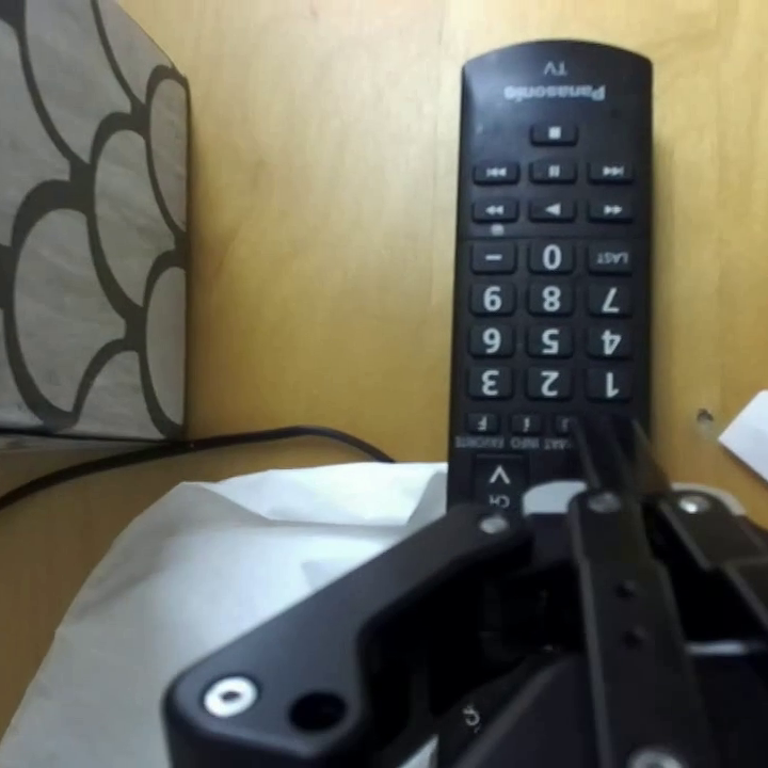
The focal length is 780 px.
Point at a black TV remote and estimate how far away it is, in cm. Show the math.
Pixel: (557, 102)
Edges: (456, 271), (650, 278)
Span in pixels = sqrt((650 - 456)^2 + (278 - 271)^2) = 194 px
True span ≈ 4.9 cm
Distance from the camera = focal length * true span / span in pixels = 780 * 4.9 / 194 = 19.7 cm
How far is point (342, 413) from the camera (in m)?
0.224
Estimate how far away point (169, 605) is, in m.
0.204
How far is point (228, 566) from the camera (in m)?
0.205
